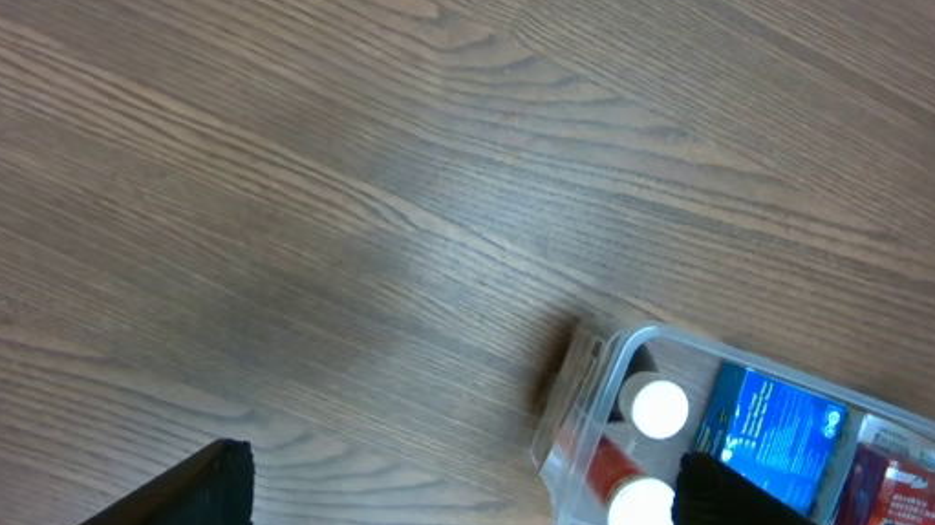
(1) What move in the gripper's own frame would carry the fingertips to the white cap @ <639, 524>? Report lengths in cm.
Solution: right: 8.1 cm / down: 15.3 cm / forward: 11.9 cm
(2) You're trying to reach the container @ <612, 353>. Move left or right?
Solution: right
(3) Going 10 cm along the direction the fingers point: short of the container @ <612, 353> still?
Solution: yes
